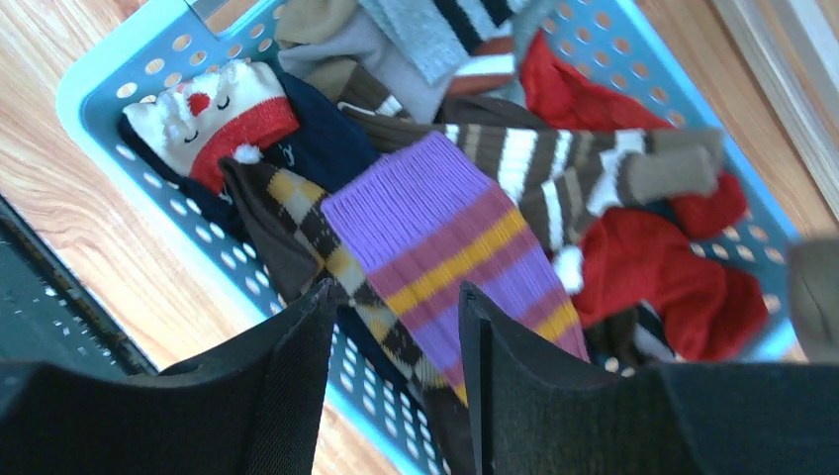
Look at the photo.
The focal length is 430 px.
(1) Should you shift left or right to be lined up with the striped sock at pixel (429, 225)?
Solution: right
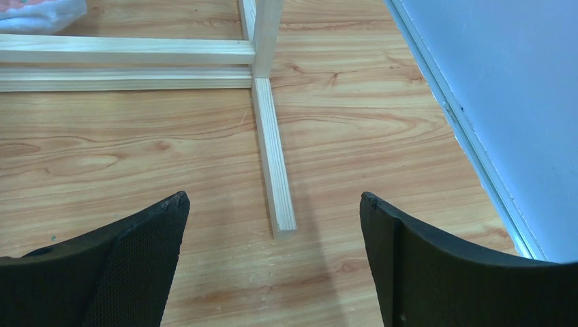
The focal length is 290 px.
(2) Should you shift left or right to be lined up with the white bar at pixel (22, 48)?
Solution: left
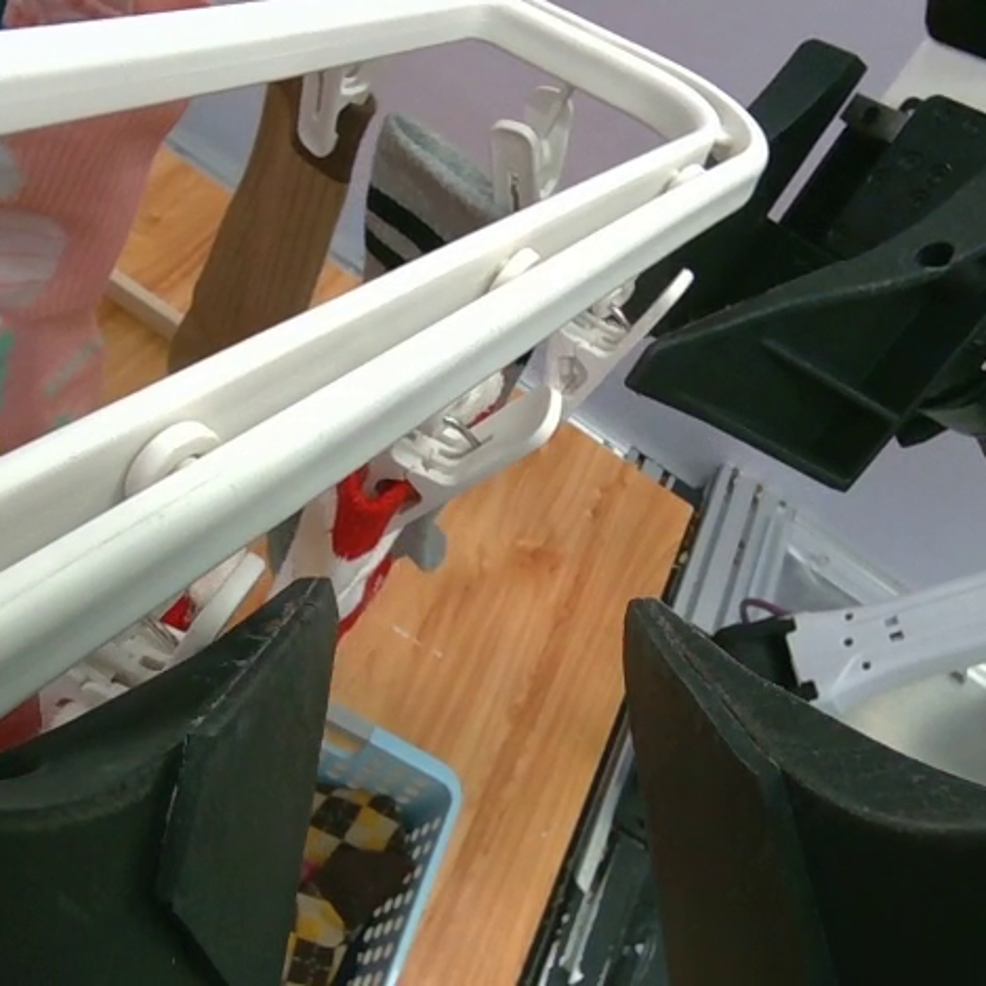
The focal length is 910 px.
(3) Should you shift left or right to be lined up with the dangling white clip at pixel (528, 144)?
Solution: right
